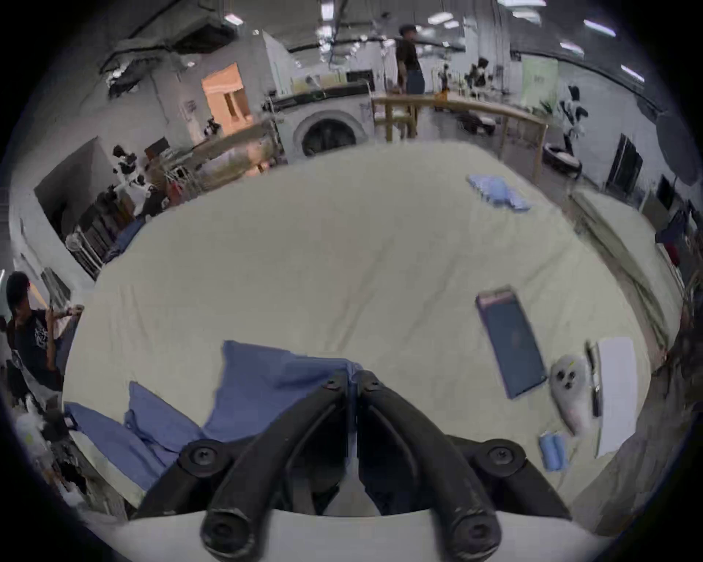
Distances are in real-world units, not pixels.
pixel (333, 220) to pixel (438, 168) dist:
40cm
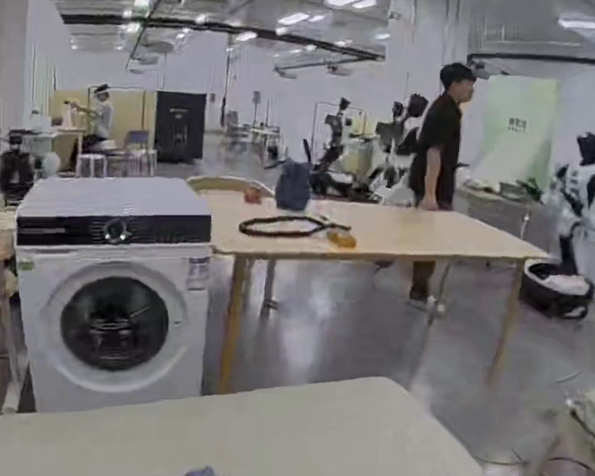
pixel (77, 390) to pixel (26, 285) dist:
41cm
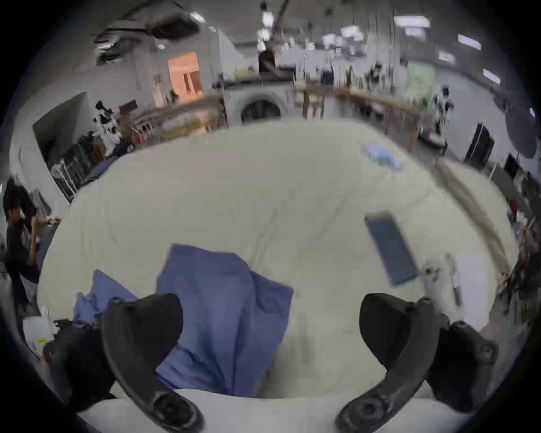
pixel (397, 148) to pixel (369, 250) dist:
65cm
